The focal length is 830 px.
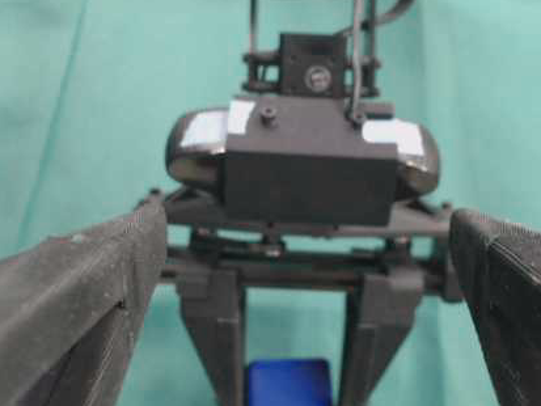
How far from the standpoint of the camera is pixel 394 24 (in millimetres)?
592

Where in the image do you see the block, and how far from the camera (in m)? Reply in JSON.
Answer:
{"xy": [288, 402], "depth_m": 0.397}

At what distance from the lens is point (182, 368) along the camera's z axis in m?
0.45

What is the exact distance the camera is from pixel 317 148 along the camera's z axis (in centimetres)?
27.3

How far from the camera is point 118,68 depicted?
1.838 ft

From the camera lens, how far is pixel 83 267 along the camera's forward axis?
121 mm

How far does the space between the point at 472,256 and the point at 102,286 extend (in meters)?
0.07

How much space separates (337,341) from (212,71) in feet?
0.68

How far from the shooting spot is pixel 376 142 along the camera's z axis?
0.904ft

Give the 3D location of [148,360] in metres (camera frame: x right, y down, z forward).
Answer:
(-0.065, 0.085, 0.450)

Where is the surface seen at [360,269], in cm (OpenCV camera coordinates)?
(3.7, 2.7, 34.0)

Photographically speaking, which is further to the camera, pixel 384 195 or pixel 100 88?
pixel 100 88

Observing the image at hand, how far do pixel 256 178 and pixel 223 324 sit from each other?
7.9 centimetres

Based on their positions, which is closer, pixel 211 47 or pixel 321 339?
pixel 321 339

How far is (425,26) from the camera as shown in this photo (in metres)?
0.59

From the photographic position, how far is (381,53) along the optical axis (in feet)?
1.89

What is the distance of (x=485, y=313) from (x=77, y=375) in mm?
70

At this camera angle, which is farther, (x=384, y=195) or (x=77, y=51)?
(x=77, y=51)
